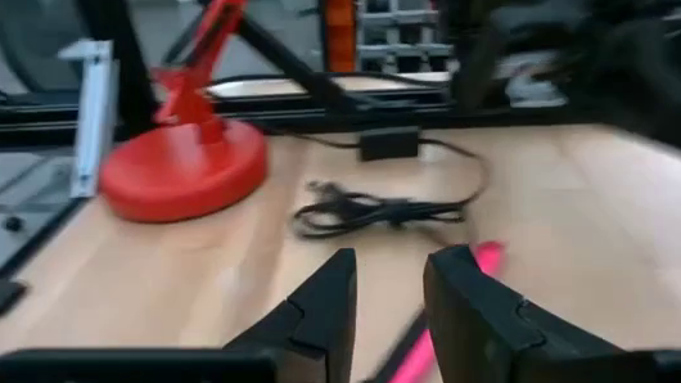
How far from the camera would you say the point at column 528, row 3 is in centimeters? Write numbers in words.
twenty-four centimetres
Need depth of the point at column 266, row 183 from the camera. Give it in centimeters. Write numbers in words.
thirty-seven centimetres
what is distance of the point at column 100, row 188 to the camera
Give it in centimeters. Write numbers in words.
thirty-four centimetres
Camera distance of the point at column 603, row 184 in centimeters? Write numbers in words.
thirty-two centimetres
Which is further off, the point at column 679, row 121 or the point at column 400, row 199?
the point at column 400, row 199
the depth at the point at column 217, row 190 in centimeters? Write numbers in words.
thirty-three centimetres
